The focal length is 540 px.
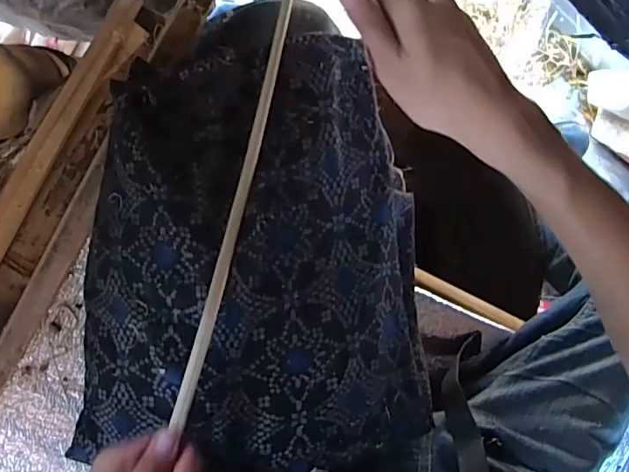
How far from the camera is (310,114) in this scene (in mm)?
374

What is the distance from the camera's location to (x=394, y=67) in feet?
1.021

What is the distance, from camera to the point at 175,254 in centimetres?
34.3

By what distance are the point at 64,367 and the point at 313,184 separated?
30.7 cm

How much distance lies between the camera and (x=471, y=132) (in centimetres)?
30.4

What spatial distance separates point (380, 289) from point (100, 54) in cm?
28.1

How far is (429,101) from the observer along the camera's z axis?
30.9 cm

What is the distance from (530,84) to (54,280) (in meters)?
1.037

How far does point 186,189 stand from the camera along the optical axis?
342mm

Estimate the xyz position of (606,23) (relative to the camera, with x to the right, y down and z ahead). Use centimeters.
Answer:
(38.2, -23.1, 56.4)

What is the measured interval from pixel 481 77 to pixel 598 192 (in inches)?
3.91

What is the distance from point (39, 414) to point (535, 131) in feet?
1.655

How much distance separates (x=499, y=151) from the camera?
300 millimetres

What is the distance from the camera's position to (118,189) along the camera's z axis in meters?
0.357

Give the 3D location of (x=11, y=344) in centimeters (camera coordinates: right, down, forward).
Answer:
(-27.5, 11.6, 44.3)

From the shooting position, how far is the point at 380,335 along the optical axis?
38.6 cm

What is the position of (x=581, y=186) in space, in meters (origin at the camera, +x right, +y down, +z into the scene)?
(0.155, -0.019, 0.282)
